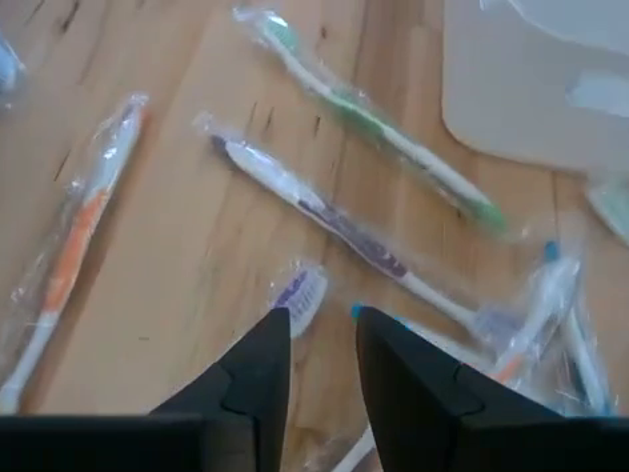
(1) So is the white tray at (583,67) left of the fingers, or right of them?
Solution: Right
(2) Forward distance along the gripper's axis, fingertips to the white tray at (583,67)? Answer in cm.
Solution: 9.8 centimetres
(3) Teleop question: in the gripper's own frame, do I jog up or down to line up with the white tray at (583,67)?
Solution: Up
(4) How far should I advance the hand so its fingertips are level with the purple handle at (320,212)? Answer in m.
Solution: 0.109 metres
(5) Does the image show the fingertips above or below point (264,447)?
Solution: Above
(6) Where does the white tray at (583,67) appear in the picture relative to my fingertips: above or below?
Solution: Above
